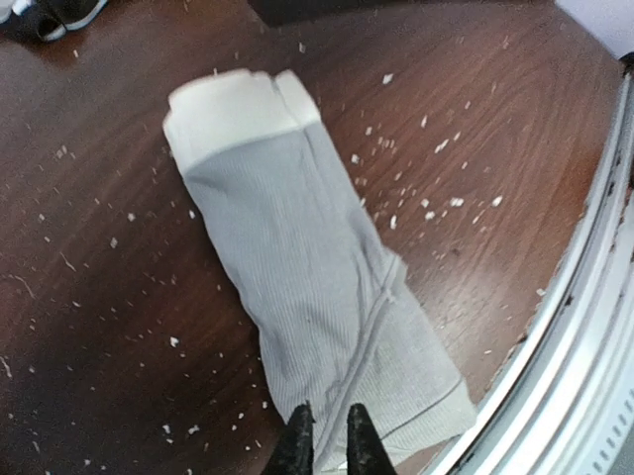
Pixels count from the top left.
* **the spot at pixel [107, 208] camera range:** 17.7 cm
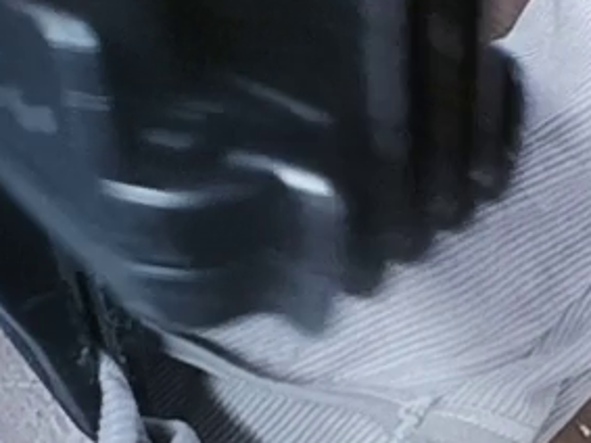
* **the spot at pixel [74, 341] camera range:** 12.3 cm
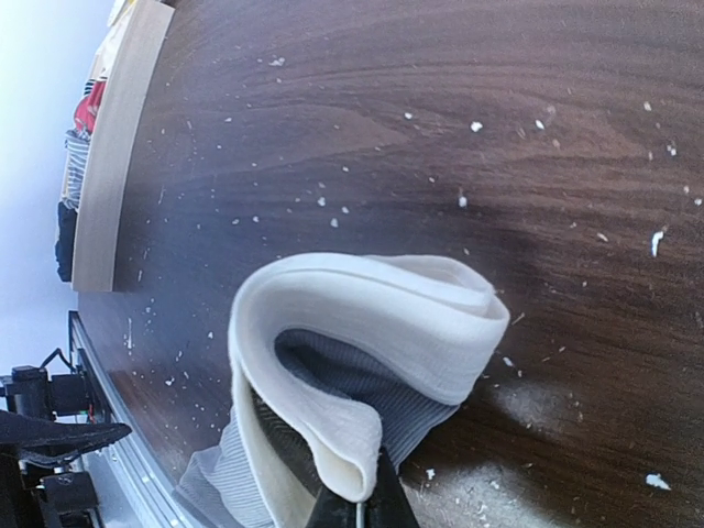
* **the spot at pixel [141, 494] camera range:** 31.7 cm
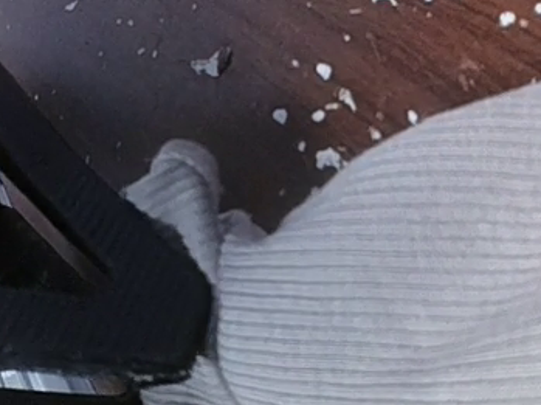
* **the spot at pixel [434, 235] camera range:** 7.3 cm
